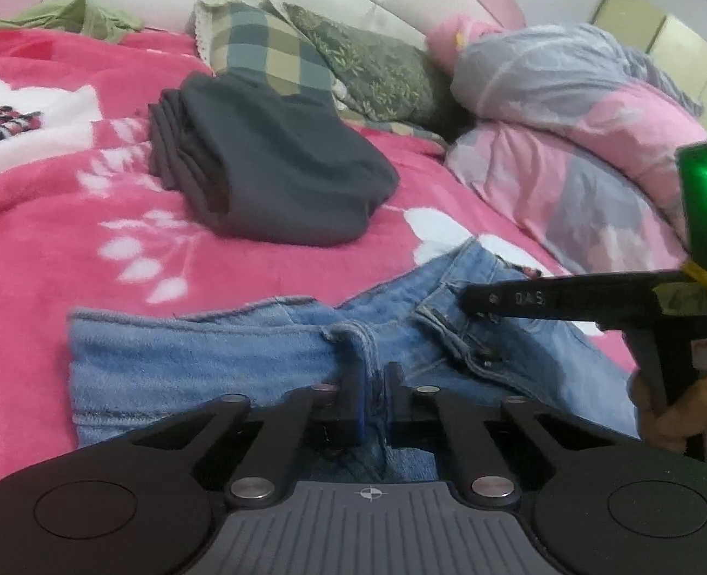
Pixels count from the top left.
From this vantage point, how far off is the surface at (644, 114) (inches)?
Roughly 18.0 in from the viewpoint.
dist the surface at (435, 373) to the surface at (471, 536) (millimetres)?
127 mm or so.
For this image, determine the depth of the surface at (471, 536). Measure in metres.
Maybe 0.051 m.
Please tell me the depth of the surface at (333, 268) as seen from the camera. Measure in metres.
That's 0.237 m.
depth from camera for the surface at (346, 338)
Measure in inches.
Roughly 6.0 in.
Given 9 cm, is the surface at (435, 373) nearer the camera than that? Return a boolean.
False
